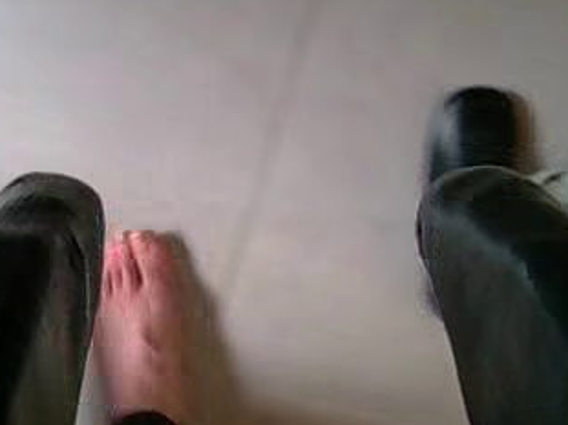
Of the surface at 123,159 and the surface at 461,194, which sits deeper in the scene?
The surface at 123,159
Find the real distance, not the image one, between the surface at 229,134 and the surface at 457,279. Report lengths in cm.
51.2 cm
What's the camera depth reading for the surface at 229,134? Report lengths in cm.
59.6 cm
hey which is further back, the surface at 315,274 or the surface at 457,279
The surface at 315,274
